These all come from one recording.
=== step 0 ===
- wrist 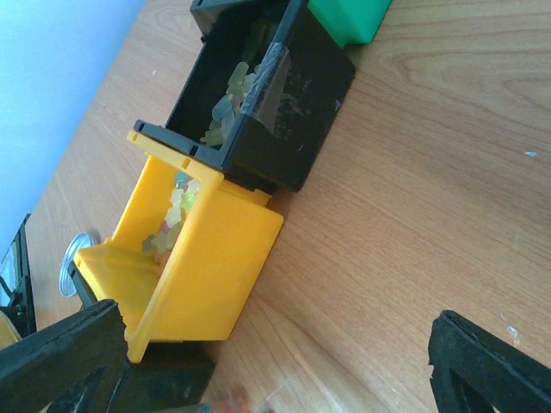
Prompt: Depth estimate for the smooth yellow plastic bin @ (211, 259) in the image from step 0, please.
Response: approx. 21.1 cm

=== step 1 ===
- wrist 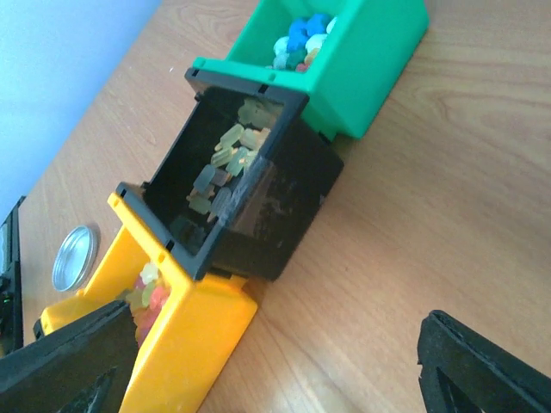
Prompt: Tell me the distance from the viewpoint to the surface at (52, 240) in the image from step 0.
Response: approx. 57.2 cm

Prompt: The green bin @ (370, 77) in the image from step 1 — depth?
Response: approx. 22.1 cm

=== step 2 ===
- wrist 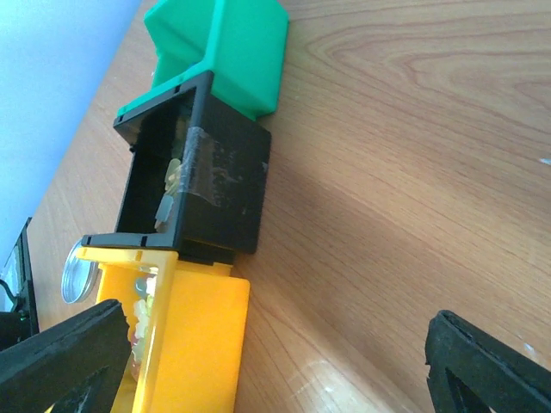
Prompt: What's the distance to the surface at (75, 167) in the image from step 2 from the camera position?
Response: approx. 60.7 cm

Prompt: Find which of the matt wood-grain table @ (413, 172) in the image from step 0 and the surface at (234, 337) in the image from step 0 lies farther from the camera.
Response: the surface at (234, 337) in the image from step 0

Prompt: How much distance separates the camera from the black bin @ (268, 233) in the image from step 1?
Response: approx. 21.6 cm

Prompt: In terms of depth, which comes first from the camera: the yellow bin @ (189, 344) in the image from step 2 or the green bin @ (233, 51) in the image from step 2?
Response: the yellow bin

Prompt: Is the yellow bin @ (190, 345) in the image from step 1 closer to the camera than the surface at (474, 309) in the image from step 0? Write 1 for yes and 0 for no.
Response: 0

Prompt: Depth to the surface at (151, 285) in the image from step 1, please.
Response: approx. 31.6 cm

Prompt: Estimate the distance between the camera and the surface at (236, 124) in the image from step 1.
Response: approx. 33.3 cm

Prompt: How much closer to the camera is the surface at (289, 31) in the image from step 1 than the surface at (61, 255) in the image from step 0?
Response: 19.8 cm

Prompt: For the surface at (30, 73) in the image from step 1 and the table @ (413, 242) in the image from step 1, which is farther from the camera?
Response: the surface at (30, 73) in the image from step 1

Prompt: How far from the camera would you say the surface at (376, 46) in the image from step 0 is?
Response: approx. 24.3 cm

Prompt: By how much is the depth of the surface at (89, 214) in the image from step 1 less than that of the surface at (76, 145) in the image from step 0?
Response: 16.5 cm

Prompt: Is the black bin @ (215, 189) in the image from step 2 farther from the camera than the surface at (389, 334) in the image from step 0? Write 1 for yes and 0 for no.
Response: 1

